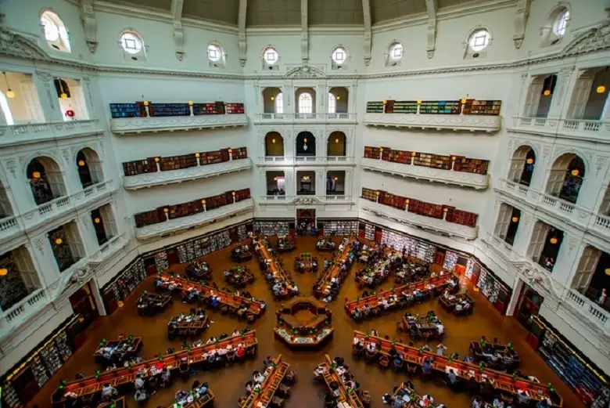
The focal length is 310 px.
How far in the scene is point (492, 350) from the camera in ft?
49.5

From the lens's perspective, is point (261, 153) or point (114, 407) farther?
point (261, 153)

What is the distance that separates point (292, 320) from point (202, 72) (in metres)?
17.6

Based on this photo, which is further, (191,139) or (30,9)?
(191,139)

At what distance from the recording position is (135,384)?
13.3m

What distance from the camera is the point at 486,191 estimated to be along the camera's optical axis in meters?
19.9

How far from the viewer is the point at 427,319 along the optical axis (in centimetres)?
1705

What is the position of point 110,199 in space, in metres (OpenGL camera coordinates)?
(-11.77, 0.28, -18.81)

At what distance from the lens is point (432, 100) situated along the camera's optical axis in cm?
2109

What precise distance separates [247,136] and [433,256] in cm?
1719

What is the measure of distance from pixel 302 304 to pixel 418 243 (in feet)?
35.6

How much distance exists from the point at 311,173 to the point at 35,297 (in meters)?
20.9

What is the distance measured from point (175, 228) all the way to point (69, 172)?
7679 mm

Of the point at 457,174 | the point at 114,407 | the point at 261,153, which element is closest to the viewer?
the point at 114,407

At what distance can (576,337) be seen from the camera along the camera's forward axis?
44.0 ft

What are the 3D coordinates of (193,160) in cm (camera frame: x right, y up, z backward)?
(-813, 314, -2266)

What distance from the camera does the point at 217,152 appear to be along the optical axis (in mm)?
23734

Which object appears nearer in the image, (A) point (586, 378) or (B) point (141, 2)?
(A) point (586, 378)

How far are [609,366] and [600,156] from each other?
819 cm

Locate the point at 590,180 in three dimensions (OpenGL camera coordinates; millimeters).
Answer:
(11995, 987, -13070)

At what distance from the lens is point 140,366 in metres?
14.1

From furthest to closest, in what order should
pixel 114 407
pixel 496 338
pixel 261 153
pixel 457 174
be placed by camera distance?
pixel 261 153
pixel 457 174
pixel 496 338
pixel 114 407

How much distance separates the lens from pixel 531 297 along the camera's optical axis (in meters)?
16.7
